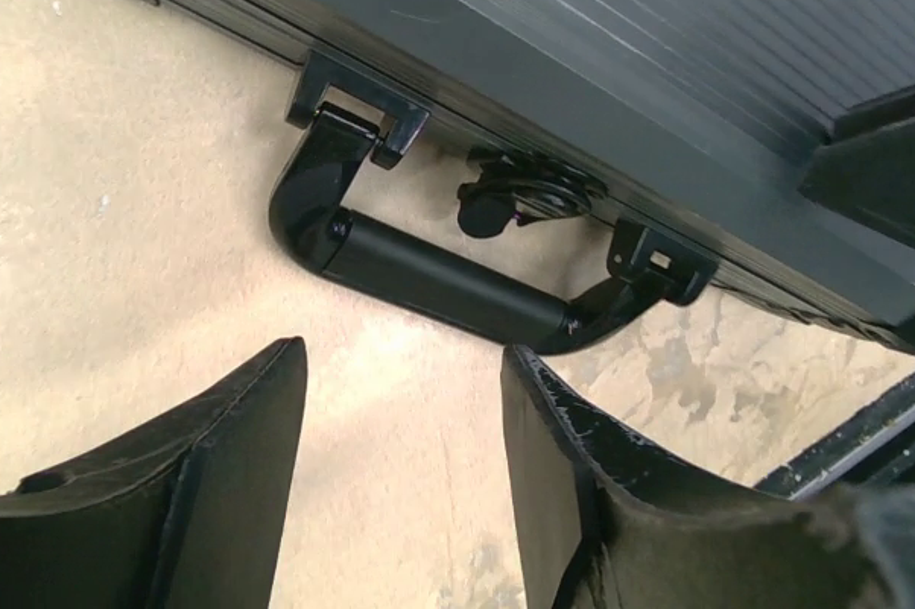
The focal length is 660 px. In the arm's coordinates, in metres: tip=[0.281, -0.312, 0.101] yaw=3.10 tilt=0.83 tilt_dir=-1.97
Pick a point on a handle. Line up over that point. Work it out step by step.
Handle: at (339, 243)
Spot straight below the gripper: (320, 298)
Gap right in the picture ≈ 0.002 m
Gap up in the picture ≈ 0.021 m
Picture right, in the arm's axes = (cos(yaw), sin(yaw)) = (cos(3.10), sin(3.10)) = (-0.999, 0.042)
Picture up, in the arm's axes = (-sin(yaw), cos(yaw)) = (-0.042, -0.999)
Move = gap right × picture right + gap up × picture up = 0.002 × (-0.999, 0.042) + 0.021 × (-0.042, -0.999) = (-0.003, -0.021) m
New position = tip + move = (0.281, -0.312) + (-0.003, -0.021) = (0.278, -0.333) m
Distance to move = √((-0.003)² + (-0.021)²) = 0.021 m
Lined up before moving (within 0.02 m)? 0.021 ≥ 0.02, so no
